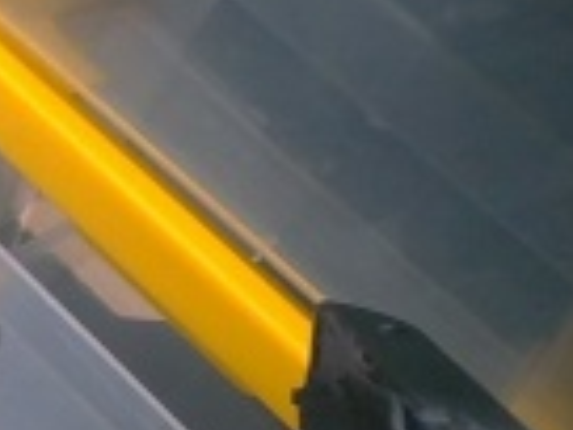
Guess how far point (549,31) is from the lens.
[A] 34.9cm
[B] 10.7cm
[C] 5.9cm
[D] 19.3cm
B
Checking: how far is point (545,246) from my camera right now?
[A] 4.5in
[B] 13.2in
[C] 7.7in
A
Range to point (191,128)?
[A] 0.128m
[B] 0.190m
A
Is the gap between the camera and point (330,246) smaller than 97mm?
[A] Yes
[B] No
B
